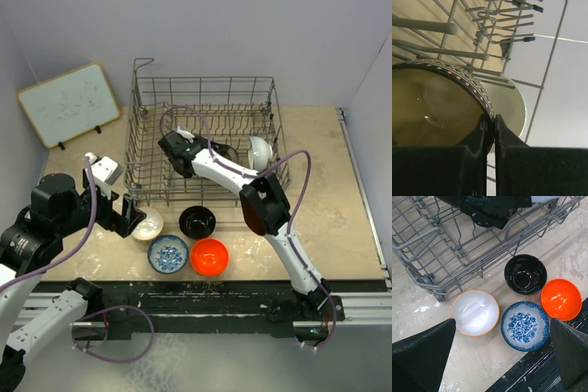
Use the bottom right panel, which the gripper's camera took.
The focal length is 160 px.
> How wide is the glossy black bowl seen at (525, 274), so I know how far to open the claw?
[a] 25 centimetres [b] 11 centimetres [c] 53 centimetres
b
> depth of the glossy black bowl seen at (525, 274)
[a] 45 centimetres [b] 31 centimetres [c] 21 centimetres
a
